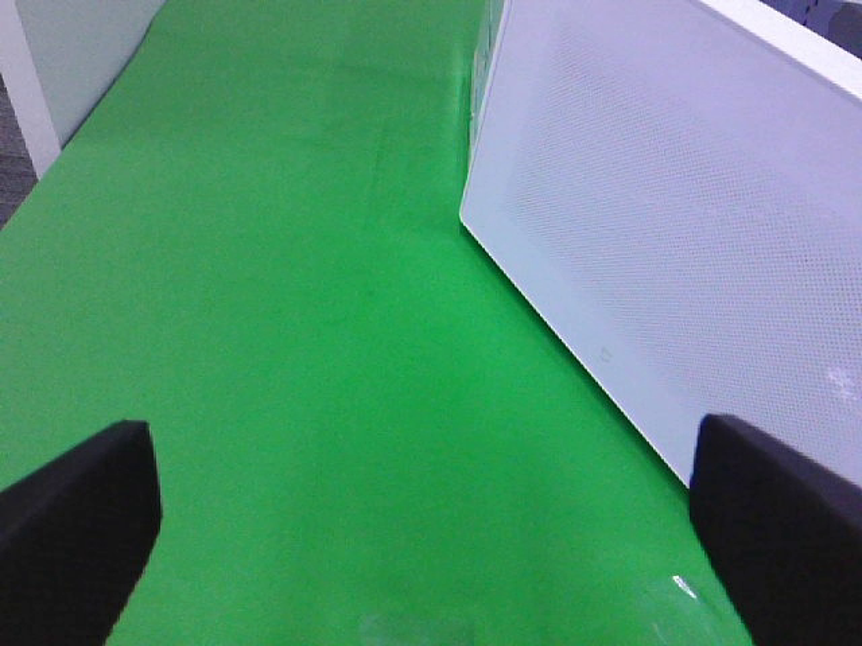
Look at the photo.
I need to line up with the green cloth at (x=240, y=268). How far sideways, in inches? Count right as positive. -> -5.2
Determine the axial distance between the fingertips and the green cloth at (x=240, y=268). In inches, please. -> 14.4
